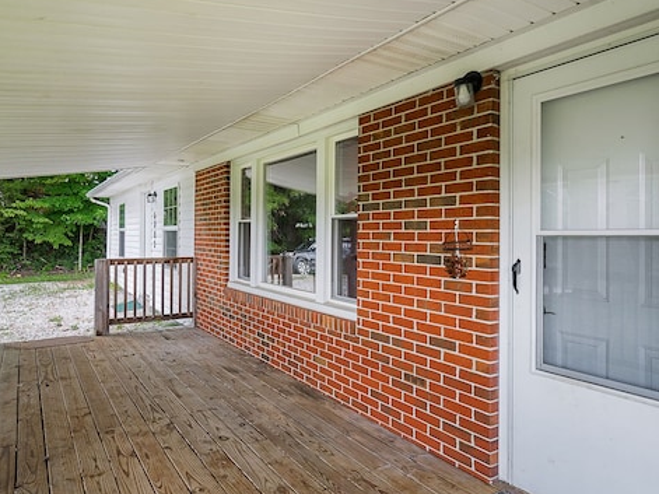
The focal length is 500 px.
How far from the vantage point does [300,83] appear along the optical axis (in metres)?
3.19

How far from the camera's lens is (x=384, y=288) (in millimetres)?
3503

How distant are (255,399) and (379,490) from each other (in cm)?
162

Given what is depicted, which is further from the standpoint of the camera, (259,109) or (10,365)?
(10,365)

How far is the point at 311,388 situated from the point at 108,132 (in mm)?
2906

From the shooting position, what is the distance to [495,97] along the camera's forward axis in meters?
2.74

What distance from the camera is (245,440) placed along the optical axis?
3258 millimetres

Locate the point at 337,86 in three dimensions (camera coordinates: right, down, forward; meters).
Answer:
(0.06, -1.08, 3.34)

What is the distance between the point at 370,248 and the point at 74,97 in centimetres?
224

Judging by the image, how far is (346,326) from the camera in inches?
153

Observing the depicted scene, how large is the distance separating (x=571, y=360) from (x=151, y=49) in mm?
2593

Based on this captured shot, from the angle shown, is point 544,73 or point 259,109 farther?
point 259,109

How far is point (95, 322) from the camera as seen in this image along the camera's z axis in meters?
6.54

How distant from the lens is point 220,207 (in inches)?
248

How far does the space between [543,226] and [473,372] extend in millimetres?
890

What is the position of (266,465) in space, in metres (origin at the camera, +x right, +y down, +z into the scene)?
(-0.36, 1.25, 2.92)

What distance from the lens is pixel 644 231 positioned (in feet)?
7.24

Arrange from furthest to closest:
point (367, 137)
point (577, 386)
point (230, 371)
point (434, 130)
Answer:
point (230, 371)
point (367, 137)
point (434, 130)
point (577, 386)

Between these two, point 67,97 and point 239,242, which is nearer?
point 67,97

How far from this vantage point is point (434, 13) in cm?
218

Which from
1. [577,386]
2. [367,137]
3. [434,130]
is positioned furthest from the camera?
[367,137]

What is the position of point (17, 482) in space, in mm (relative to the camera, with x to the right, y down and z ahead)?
(-1672, 1258, 2711)

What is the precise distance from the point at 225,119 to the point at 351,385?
7.85 ft
